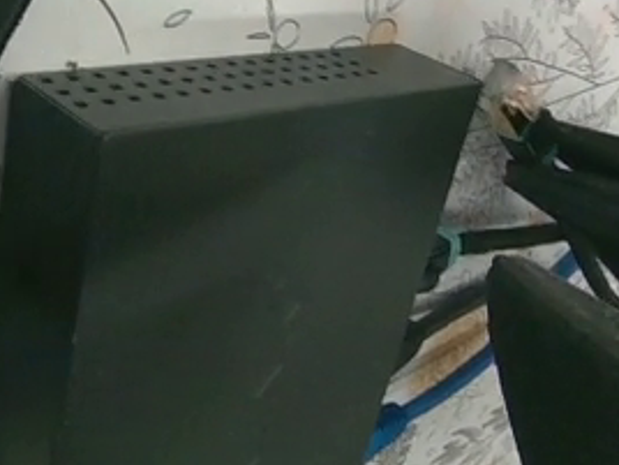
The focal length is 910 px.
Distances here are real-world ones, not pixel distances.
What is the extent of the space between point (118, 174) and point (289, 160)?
0.121ft

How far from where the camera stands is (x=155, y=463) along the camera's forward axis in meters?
0.172

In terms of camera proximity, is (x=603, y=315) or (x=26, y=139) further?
(x=26, y=139)

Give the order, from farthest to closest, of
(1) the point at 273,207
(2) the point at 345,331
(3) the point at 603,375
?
(2) the point at 345,331 → (1) the point at 273,207 → (3) the point at 603,375

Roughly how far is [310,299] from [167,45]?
59 mm

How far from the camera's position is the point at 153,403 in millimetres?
163

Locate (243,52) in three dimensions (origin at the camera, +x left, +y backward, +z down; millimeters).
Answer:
(13, -174, -35)

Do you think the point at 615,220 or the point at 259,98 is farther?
the point at 615,220

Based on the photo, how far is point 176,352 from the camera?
160 mm

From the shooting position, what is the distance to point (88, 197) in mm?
131

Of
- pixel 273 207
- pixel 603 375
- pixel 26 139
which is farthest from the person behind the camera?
pixel 273 207

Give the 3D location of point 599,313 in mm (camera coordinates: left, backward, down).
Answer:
(-37, -119, 10)

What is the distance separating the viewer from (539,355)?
12.9cm

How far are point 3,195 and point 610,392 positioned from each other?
9.6 centimetres

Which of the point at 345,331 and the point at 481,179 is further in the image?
the point at 481,179

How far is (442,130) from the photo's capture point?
0.625ft

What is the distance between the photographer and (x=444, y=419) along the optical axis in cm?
34.0

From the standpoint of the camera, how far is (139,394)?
159 millimetres

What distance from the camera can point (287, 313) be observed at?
180 mm

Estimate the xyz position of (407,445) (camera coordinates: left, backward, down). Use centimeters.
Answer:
(-3.4, -32.7, 7.4)

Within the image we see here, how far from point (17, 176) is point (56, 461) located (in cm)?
4.8

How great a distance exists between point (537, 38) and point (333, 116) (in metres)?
0.117
